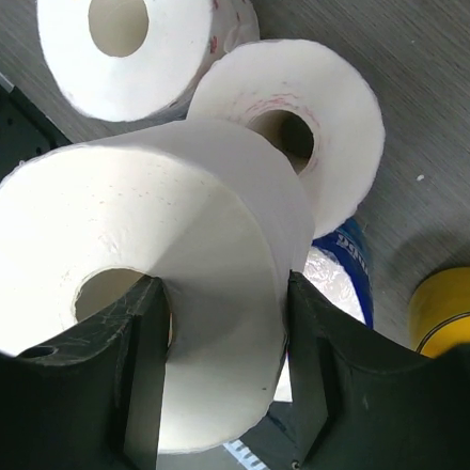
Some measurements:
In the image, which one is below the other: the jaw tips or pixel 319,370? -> Pixel 319,370.
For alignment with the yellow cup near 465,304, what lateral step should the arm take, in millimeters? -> 142 mm to the right.
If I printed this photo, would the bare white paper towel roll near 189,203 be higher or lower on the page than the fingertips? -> Higher.
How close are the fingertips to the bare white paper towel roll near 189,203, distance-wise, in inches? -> 1.7 in.
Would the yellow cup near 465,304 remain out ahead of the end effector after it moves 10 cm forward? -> No.
